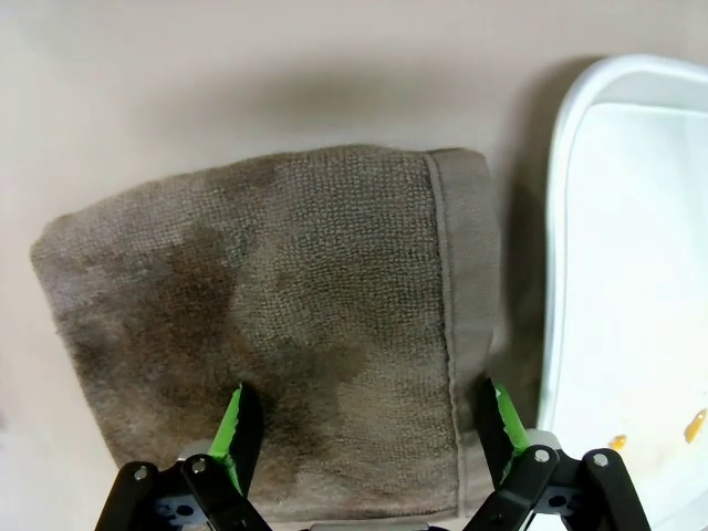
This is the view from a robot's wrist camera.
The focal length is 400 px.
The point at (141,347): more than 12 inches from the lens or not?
no
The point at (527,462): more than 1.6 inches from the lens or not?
yes
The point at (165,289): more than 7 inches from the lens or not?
no
